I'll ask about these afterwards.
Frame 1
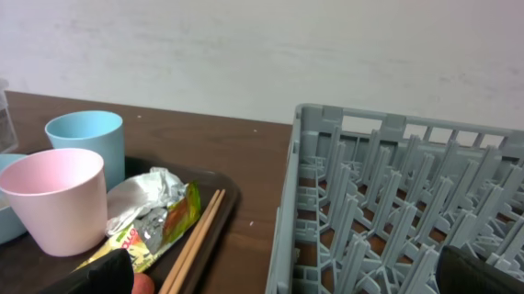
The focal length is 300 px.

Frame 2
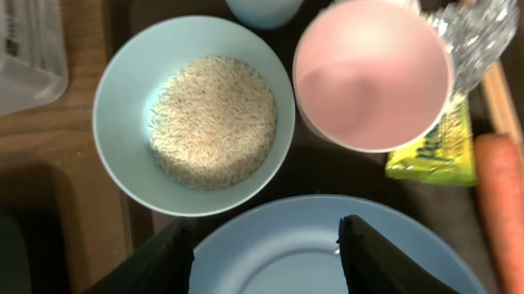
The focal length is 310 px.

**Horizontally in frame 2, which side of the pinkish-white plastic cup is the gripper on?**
left

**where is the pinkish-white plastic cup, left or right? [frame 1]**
left

